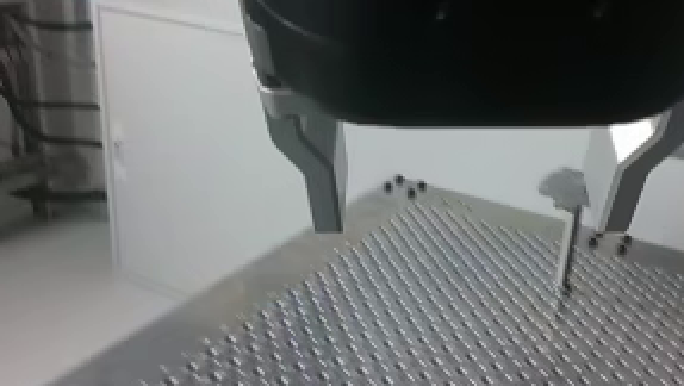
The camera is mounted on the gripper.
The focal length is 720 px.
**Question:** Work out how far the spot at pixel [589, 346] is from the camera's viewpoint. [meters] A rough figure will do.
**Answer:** 0.55 m

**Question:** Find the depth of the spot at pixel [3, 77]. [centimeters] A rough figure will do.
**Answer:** 208 cm

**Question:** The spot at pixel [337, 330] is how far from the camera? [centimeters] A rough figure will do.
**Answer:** 56 cm

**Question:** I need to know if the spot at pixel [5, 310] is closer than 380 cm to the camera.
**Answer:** Yes

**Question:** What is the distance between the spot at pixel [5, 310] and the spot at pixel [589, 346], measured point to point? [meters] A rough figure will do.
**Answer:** 1.57 m

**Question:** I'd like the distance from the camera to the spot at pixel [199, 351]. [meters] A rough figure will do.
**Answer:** 0.53 m

